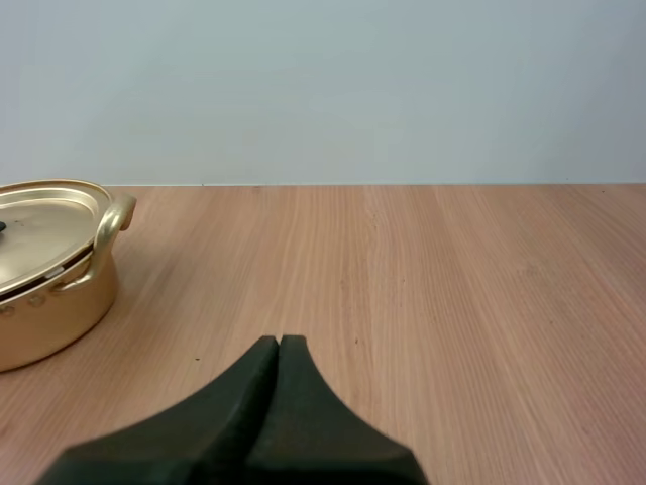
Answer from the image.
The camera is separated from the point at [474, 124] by 431 mm.
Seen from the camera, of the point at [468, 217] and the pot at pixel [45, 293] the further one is the point at [468, 217].
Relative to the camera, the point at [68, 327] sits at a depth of 276 mm.
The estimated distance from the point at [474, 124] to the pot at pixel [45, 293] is 423 mm.
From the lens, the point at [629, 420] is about 225 mm away.
